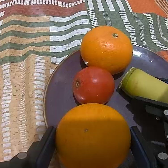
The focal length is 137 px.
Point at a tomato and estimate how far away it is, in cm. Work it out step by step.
Pixel: (93, 84)
Endpoints: (72, 85), (114, 85)
Apparent size = 114 - 72 = 42 px
Actual size ≈ 4.5 cm
Distance = focal length × actual size / apparent size = 137 × 4.5 / 42 = 14.7 cm
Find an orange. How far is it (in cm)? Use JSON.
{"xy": [93, 139], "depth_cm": 8.9}
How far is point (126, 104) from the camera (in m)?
0.167
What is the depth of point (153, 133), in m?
0.148
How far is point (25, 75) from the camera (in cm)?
17.1
